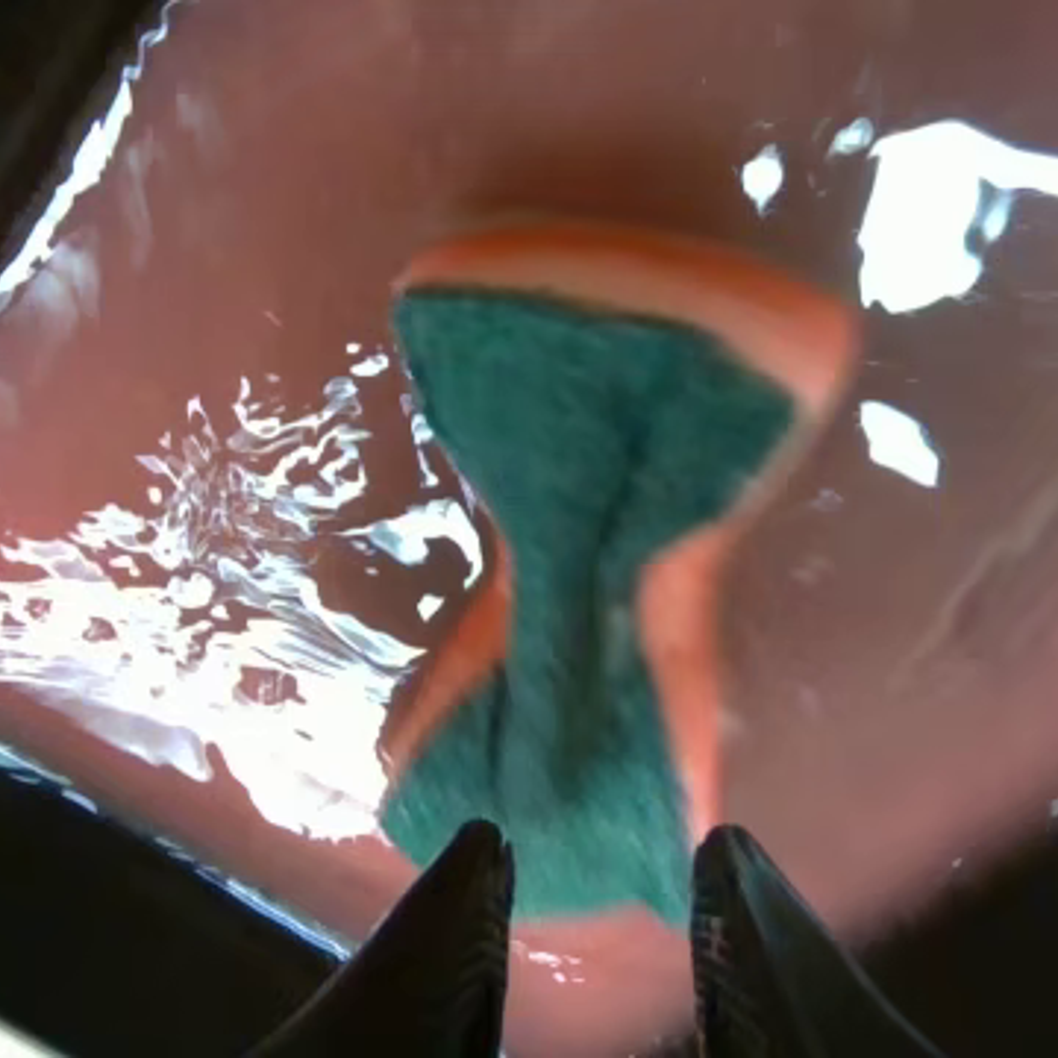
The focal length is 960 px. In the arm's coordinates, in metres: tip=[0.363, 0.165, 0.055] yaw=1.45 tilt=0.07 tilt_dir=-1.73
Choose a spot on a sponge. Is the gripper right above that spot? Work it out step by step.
Sponge: pixel (609, 721)
Where the gripper would land: (611, 726)
Gap right in the picture ≈ -0.001 m
Gap up in the picture ≈ 0.000 m
Picture right, in the arm's axes = (cos(yaw), sin(yaw)) = (cos(1.45), sin(1.45)) = (0.121, 0.993)
Picture up, in the arm's axes = (-sin(yaw), cos(yaw)) = (-0.993, 0.121)
Move = gap right × picture right + gap up × picture up = -0.001 × (0.121, 0.993) + 0.000 × (-0.993, 0.121) = (0.000, -0.001) m
New position = tip + move = (0.363, 0.165) + (0.000, -0.001) = (0.363, 0.164) m
Distance to move = √(0.000² + (-0.001)²) = 0.001 m
Lined up (within 0.02 m)? 0.001 < 0.02, so yes
